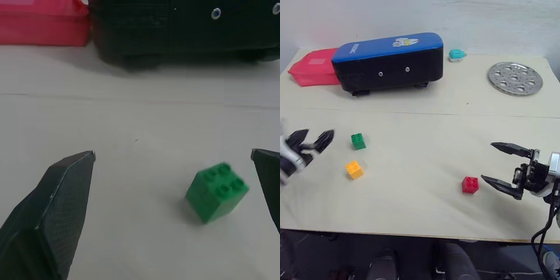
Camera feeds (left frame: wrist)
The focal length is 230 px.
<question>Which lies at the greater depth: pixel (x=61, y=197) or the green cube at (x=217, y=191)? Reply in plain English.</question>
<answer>Looks like the green cube at (x=217, y=191).</answer>
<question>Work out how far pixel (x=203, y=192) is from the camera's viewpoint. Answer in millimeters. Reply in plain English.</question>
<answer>163 millimetres.</answer>
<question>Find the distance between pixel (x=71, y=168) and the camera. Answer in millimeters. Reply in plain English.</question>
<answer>Roughly 76 millimetres from the viewpoint.</answer>
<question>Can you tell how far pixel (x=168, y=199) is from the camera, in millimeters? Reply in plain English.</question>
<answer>Roughly 181 millimetres from the viewpoint.</answer>
